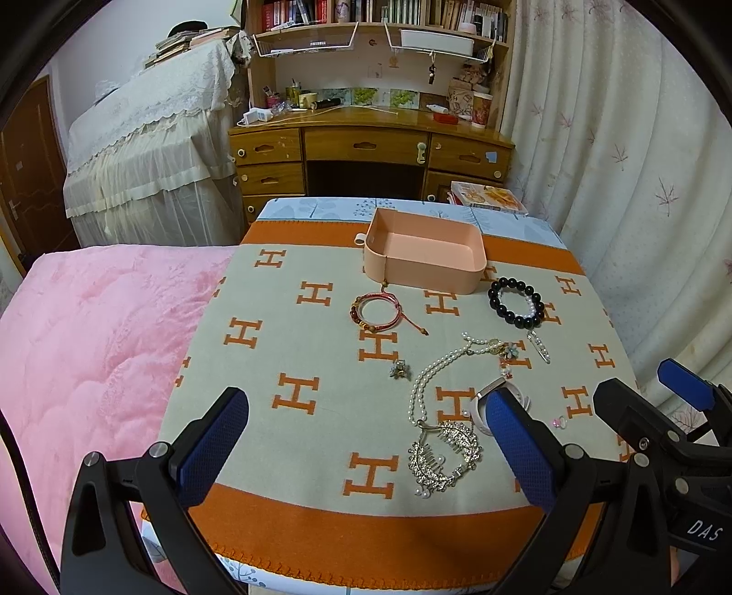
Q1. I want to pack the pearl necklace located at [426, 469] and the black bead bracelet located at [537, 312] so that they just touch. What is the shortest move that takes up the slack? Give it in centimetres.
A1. ~3.7 centimeters.

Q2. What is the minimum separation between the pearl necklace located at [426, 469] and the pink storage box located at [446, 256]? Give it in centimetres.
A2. ~6.9 centimeters.

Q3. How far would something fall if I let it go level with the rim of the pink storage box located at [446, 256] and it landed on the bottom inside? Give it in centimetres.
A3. ~4.5 centimeters.

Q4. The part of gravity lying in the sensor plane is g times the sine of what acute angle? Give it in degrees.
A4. ~43°.

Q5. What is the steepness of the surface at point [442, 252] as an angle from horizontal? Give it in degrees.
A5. ~1°.

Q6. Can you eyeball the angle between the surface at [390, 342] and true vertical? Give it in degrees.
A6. ~90°.

